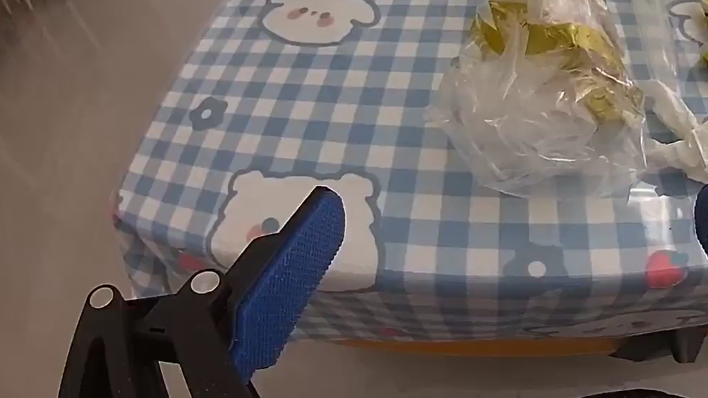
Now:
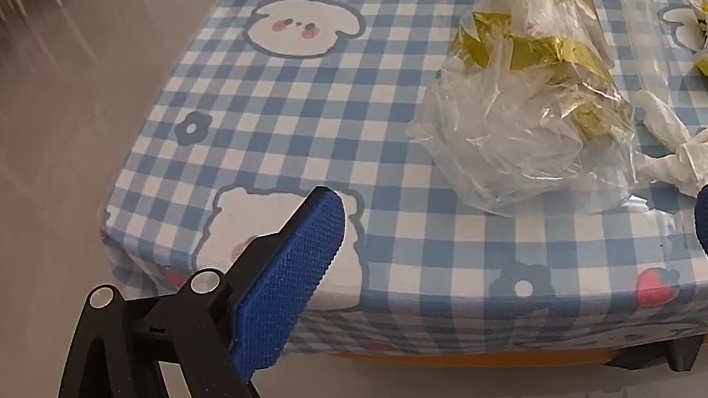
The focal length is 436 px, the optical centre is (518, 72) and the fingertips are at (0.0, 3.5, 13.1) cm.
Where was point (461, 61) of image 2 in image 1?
[477, 47]
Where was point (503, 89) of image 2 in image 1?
[519, 73]
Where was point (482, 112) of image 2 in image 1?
[500, 95]
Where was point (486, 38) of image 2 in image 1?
[502, 26]
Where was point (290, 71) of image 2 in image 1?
[306, 58]
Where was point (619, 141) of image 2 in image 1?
[630, 126]
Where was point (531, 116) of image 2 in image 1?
[546, 100]
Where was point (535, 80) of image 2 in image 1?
[550, 65]
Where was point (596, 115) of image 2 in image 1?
[608, 100]
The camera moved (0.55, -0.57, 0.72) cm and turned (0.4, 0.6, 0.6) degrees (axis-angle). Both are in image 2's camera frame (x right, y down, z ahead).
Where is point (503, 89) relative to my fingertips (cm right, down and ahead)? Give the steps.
Match in image 1: (519, 73)
Lens distortion: small
Corrected for the turn = (519, 73) rotated by (-0.4, -0.6, -0.6) degrees = (514, 76)
Disparity in y = 76 - 89 = -13 px
Pixels from centre = 76 - 72 = 4 px
Depth = (focal length · move down - pixels from centre · move ahead) / disparity = (436 · (-0.57) - 4 · 0.72) / (-13) = (-248.52 - 2.88) / (-13) = -251.4 / (-13) = 19.3 cm
Right of the camera = (x - centre x) · depth / focal length = (503 - 518) · 19.3 / 436 = -0.7 cm
Down from the camera = (y - centre y) · depth / focal length = (89 - 72) · 19.3 / 436 = 0.8 cm
From the fingertips = (right, down, depth) - fingertips = (-0.7, 0.8, 19.3) - (0.0, 3.5, 13.1) = (-0.7, -2.7, 6.2) cm
Between the fingers? no
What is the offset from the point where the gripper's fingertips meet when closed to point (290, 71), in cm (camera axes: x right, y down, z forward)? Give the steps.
Match in image 1: (306, 58)
Lens distortion: too large to triangulate
Depth ≈ 27.4 cm
Right of the camera ≈ -15.8 cm
Down from the camera ≈ -0.1 cm
From the fingertips = (right, down, depth) - fingertips = (-15.8, -0.1, 27.4) - (0.0, 3.5, 13.1) = (-15.8, -3.6, 14.3) cm
Between the fingers? no
